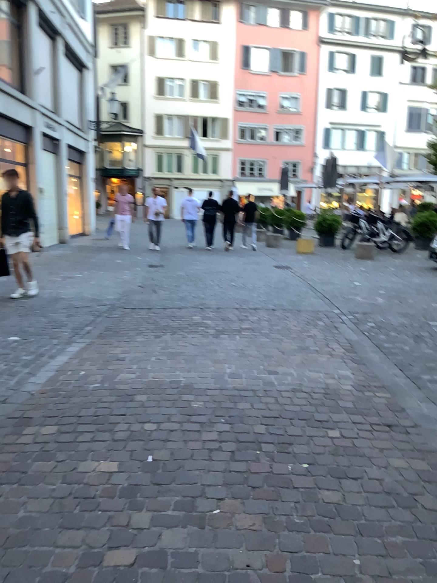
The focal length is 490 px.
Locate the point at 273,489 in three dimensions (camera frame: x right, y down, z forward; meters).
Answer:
(0.25, 0.94, 2.23)

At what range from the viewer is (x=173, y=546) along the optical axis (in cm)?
185

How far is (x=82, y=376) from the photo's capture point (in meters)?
3.78

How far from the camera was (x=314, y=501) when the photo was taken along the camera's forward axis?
2.15 metres

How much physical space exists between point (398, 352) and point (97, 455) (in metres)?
3.05

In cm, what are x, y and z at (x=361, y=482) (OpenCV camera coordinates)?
(68, 94, 231)

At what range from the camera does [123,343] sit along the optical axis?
460 centimetres

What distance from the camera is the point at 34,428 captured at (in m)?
2.90

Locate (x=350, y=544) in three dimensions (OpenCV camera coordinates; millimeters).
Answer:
(513, 1001, 1880)

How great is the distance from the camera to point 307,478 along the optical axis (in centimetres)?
233

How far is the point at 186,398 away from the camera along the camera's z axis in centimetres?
329

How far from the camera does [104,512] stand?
205 centimetres

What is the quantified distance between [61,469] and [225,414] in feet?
3.40

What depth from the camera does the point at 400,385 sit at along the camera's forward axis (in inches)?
145

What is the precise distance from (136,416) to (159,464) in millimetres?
619

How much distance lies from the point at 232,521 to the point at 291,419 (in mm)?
1069
